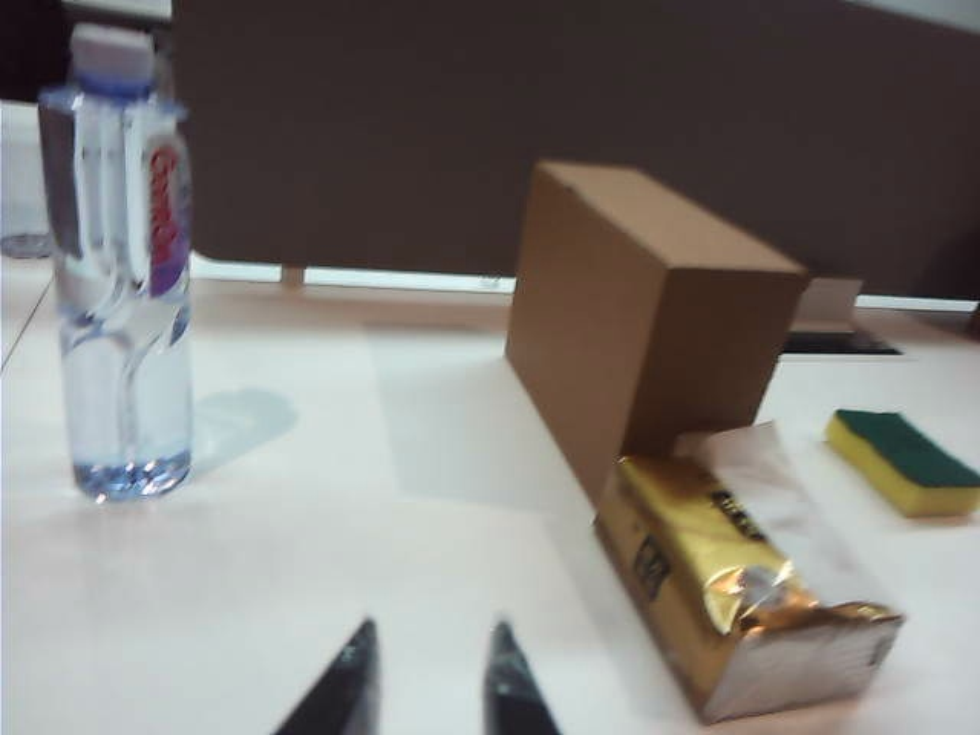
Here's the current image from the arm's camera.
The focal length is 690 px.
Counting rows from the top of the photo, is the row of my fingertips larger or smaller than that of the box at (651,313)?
larger
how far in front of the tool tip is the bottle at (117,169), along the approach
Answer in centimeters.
~25.1 cm
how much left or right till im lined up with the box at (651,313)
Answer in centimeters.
right 8.8 cm
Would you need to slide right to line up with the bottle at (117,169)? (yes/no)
no
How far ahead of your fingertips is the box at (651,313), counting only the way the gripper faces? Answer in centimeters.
~28.5 cm
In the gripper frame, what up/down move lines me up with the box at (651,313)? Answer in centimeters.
down 7.9 cm
